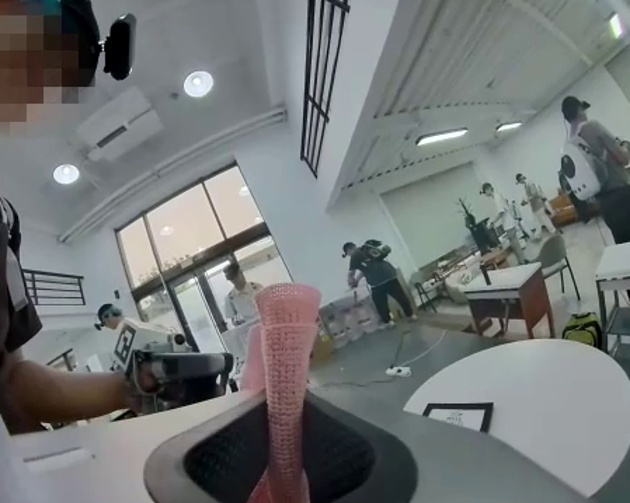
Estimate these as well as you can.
<question>Would you say point <465, 272> sits under 1.8 m away from the camera?</question>
<answer>no</answer>
<question>what depth is point <310, 161> at</question>
<answer>4.35 m</answer>
<question>What's the camera's distance to point <407, 112>?</question>
<answer>2.76 m</answer>
<question>Which of point <451, 170> and point <317, 167> is the camera farther from?</question>
<answer>point <451, 170></answer>
